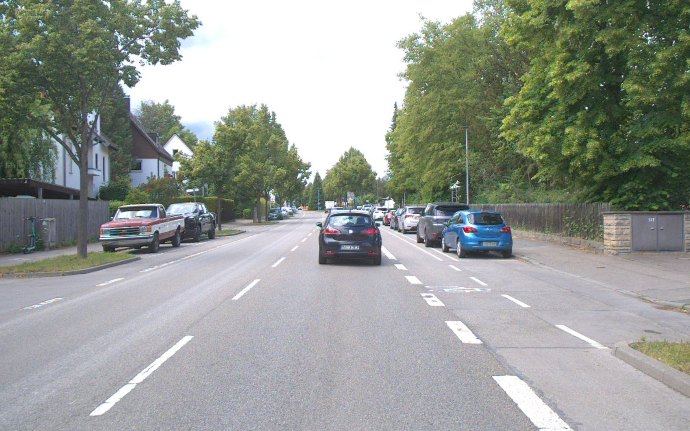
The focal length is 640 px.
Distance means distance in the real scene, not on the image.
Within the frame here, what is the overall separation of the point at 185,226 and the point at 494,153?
65.7 ft

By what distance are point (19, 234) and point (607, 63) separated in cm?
2111

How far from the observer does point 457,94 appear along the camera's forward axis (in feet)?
140

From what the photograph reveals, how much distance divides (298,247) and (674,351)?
60.8 ft

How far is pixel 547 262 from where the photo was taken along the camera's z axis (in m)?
17.7

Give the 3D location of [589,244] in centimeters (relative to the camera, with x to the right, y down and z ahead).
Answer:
(789, 89, 2037)

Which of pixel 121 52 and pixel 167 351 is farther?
pixel 121 52

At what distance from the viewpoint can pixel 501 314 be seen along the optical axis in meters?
9.33

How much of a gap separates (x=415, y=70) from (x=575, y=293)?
114 ft

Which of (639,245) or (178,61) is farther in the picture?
(178,61)

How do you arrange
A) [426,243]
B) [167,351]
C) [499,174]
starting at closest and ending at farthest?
1. [167,351]
2. [426,243]
3. [499,174]

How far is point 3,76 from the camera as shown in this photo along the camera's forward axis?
17.5m

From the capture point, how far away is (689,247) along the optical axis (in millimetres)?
18129

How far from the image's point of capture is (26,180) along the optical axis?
92.6ft

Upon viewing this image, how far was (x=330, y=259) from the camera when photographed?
16.8 m

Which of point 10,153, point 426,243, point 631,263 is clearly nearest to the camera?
point 631,263

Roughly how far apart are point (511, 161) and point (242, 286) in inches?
1117

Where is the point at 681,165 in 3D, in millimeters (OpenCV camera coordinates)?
(10322, -1454, 19271)

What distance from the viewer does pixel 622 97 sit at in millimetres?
20125

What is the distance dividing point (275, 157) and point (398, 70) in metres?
18.4

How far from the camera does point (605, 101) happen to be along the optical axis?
62.0 ft

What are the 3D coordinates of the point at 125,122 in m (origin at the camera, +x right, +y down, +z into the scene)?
(-18.70, -7.57, 54.60)

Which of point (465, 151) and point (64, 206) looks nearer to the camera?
point (64, 206)
